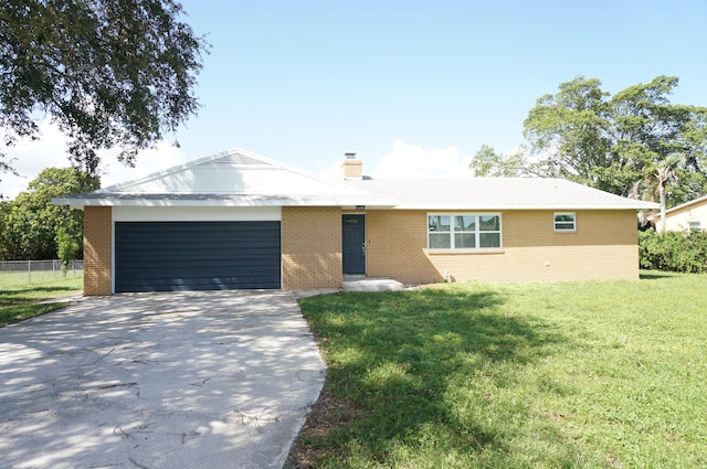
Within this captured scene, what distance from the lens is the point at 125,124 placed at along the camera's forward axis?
36.9 ft

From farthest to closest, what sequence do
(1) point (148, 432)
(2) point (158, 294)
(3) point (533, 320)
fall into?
(2) point (158, 294) → (3) point (533, 320) → (1) point (148, 432)

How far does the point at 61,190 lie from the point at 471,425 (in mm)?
42128

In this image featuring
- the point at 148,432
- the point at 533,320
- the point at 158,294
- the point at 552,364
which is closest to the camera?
the point at 148,432

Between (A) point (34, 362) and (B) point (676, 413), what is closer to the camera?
(B) point (676, 413)

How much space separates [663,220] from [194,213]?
82.5 ft

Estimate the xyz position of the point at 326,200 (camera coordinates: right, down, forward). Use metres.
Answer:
(-0.76, -0.96, 12.42)

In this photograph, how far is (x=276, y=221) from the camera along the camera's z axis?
1273cm

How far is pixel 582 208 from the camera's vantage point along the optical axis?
51.0 ft

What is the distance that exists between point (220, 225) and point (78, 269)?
16975 mm

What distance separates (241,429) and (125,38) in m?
9.39

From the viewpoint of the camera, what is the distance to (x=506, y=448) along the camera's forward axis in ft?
10.6

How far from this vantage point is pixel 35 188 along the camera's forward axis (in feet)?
124

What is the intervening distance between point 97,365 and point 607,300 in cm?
993

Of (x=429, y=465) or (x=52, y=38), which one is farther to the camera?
(x=52, y=38)

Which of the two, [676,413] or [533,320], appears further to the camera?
[533,320]

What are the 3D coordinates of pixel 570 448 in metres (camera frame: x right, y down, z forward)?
(1.58, 1.56, 3.22)

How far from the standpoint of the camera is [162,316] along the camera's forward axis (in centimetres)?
890

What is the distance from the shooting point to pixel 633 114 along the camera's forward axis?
36.0 meters

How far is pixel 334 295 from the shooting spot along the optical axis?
11.1 metres

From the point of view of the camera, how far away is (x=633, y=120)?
34.2m

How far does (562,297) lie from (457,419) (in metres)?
8.06

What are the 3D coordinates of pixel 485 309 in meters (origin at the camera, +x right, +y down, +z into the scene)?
(2.67, 1.52, 8.99)
